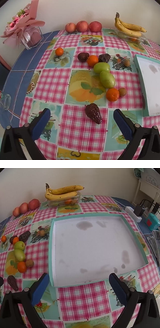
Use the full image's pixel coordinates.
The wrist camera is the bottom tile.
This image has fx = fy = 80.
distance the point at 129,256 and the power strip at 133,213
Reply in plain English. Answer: Straight line: 275 mm.
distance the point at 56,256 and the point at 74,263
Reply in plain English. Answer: Straight line: 57 mm.
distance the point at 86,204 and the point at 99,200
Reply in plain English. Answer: Straight line: 128 mm.
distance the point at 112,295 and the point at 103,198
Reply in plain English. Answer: Straight line: 543 mm.
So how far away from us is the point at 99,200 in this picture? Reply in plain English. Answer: The depth is 409 mm.
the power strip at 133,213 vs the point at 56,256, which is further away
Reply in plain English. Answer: The power strip at 133,213 is the farther one.
